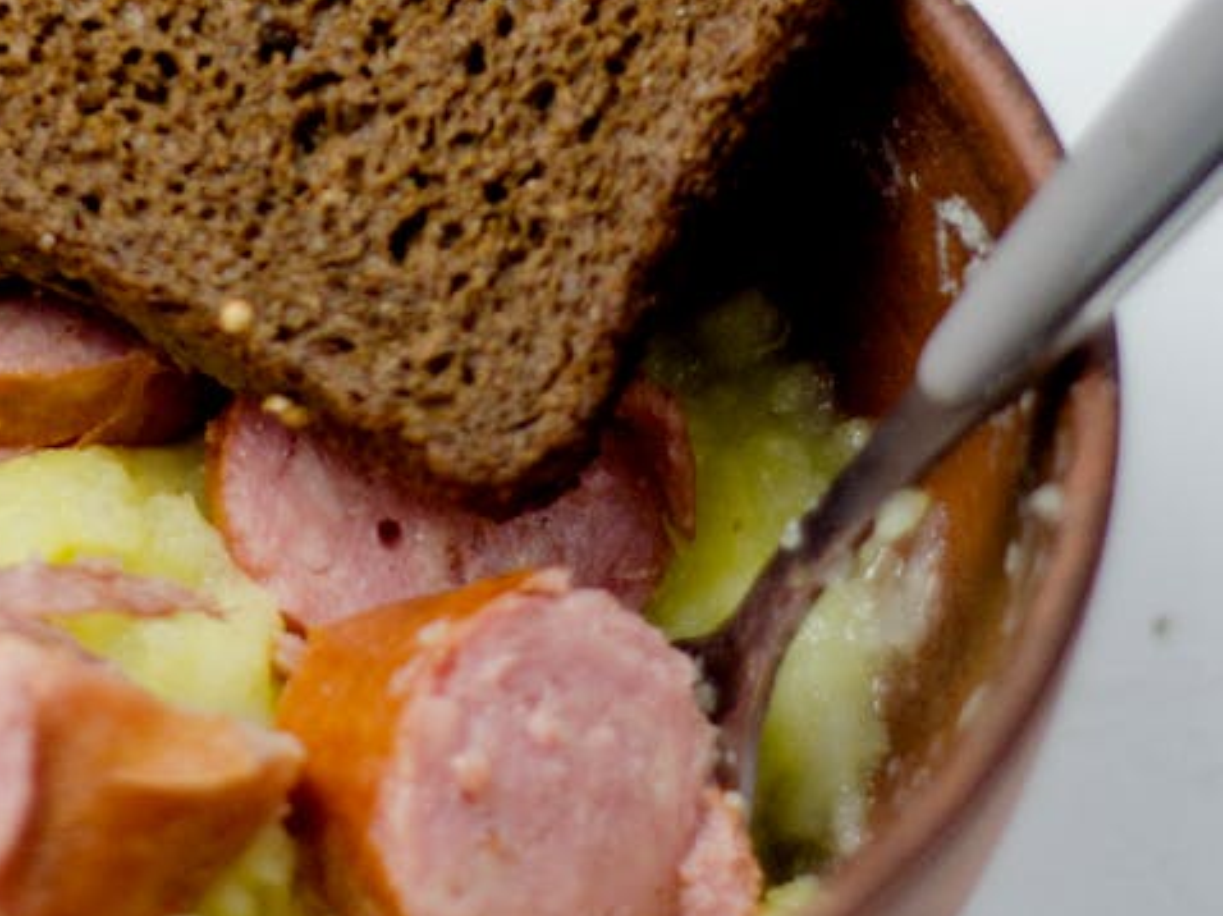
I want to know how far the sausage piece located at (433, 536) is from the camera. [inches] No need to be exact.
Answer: About 15 in.
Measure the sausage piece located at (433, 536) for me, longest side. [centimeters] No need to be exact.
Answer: About 4 cm.
